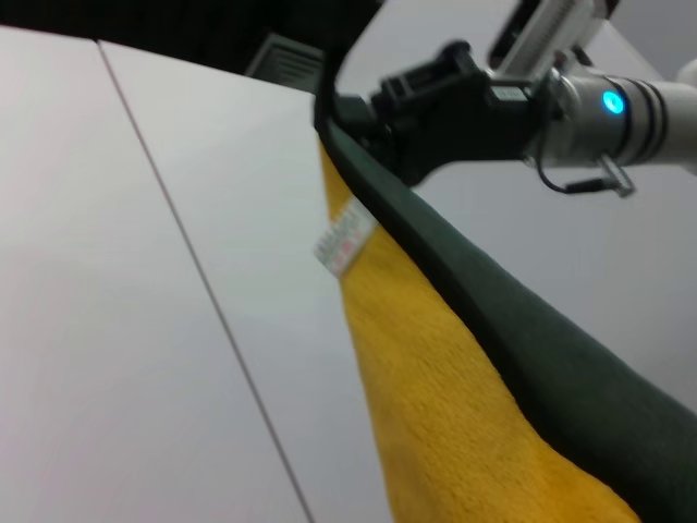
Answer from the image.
**Tell me the distance between pixel (59,466) and pixel (166,189). Answer in cm. Number only.**
34.5

**Which would the camera see as farther away: pixel (90,184) or pixel (539,197)?**
pixel (539,197)

**Check: pixel (166,189) nearer than 44 cm to camera? Answer yes or no.**
No.

**Depth estimate for pixel (59,466), please. Answer in cm. Number only.**
49.7

**Estimate the real-world distance between pixel (132,182) and pixel (90,184). Answer in cm. Number only.**
4.6

**Along the viewing direction, how far away is pixel (88,20) in cm? Number only.**
235.5

